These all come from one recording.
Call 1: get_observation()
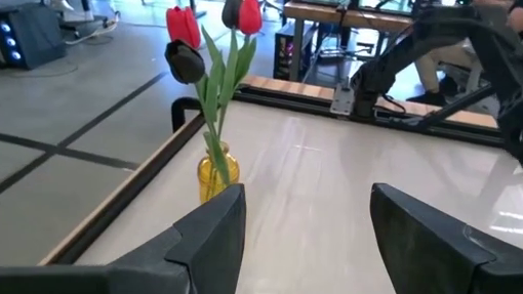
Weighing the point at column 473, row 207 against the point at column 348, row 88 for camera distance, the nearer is the point at column 473, row 207.
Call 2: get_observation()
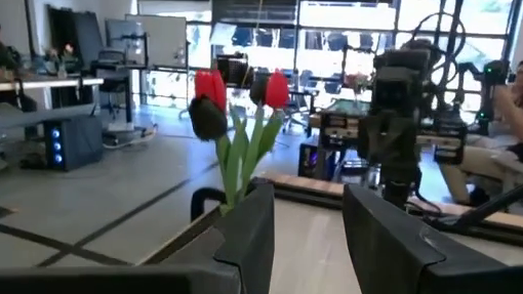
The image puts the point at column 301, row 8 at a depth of 420.5 centimetres.
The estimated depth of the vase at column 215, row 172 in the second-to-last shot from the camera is 49.5 centimetres.
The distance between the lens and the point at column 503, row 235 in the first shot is 54.2 centimetres.
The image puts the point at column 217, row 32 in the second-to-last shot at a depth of 375.2 centimetres.
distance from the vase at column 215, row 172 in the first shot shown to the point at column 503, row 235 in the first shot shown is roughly 49.4 centimetres
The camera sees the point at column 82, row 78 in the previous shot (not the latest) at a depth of 280.8 centimetres.
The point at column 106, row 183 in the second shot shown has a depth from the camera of 286.1 centimetres.
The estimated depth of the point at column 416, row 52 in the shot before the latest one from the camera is 57.5 centimetres.
